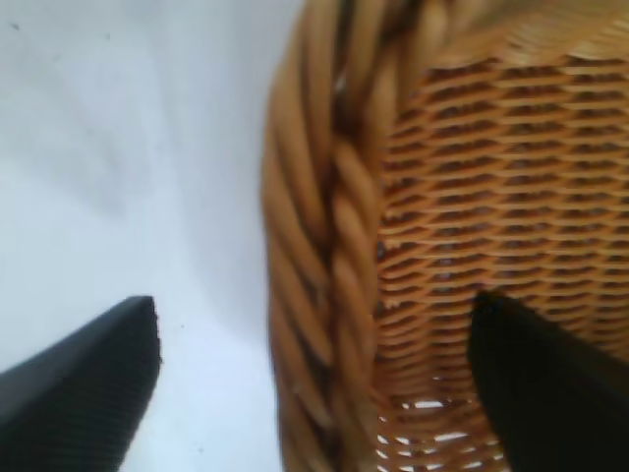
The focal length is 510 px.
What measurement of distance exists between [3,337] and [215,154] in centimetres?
8.8

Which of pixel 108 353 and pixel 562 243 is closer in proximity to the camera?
pixel 108 353

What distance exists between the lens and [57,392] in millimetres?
79

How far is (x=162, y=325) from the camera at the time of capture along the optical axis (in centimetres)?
17.2

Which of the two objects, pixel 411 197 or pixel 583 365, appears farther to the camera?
pixel 411 197

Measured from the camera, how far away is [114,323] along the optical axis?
0.334ft

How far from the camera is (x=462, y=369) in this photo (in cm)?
18.8

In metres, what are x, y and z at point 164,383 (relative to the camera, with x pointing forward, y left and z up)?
(0.181, 0.055, -0.057)

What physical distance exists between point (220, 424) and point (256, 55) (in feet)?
0.442

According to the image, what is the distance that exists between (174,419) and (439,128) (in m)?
0.139

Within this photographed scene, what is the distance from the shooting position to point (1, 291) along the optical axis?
15.5cm

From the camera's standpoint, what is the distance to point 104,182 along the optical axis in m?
0.150

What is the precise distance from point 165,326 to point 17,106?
80mm

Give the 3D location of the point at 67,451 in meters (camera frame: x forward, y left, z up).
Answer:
(0.082, 0.040, -0.037)

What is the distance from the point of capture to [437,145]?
157 mm

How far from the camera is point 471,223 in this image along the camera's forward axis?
0.169m

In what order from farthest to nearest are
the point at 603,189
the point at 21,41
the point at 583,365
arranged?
the point at 603,189 > the point at 21,41 > the point at 583,365

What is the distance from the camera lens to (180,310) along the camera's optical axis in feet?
0.561

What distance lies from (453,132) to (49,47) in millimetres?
116

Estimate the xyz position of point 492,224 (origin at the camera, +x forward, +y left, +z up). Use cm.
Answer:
(17.1, -5.8, -0.1)

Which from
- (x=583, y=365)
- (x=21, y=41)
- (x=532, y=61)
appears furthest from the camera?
(x=532, y=61)

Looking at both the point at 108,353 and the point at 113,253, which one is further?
the point at 113,253

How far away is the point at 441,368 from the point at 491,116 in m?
0.091
